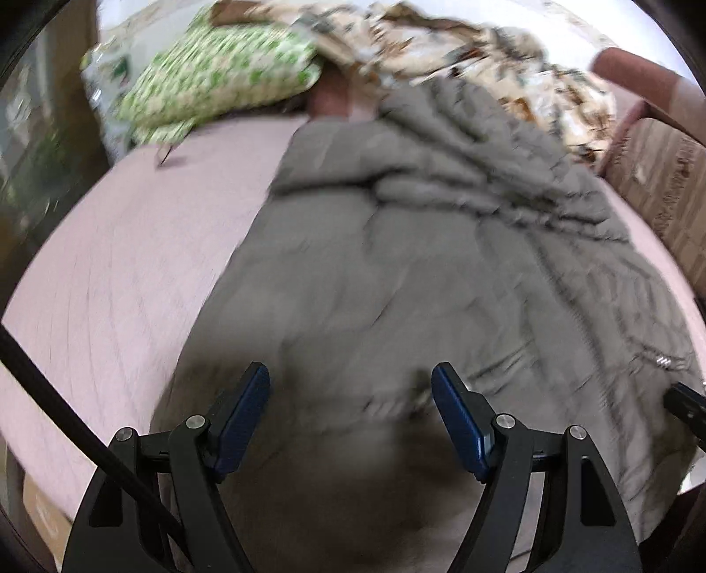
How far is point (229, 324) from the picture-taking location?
0.495 feet

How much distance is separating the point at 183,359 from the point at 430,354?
144 mm

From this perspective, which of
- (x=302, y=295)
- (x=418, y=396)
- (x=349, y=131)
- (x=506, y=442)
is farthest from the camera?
(x=349, y=131)

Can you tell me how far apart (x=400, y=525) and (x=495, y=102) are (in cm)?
44.3

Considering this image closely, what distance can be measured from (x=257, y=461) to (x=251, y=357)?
5.7 centimetres

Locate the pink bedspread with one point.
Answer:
[110, 287]

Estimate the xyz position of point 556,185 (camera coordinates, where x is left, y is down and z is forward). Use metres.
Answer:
(-0.223, -0.120, 0.218)

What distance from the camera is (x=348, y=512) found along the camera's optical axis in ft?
0.30

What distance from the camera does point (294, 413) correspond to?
122mm

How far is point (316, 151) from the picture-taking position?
0.25 metres

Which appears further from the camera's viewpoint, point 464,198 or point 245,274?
point 464,198

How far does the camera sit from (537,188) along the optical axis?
216 mm

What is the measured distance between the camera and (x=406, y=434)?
0.12 m

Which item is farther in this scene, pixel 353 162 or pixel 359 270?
pixel 353 162

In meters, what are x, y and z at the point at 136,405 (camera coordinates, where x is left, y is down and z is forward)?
(0.156, 0.081, 0.138)

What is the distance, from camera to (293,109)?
1.761 ft

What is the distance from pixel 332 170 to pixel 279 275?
0.12 m

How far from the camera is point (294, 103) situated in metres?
0.52
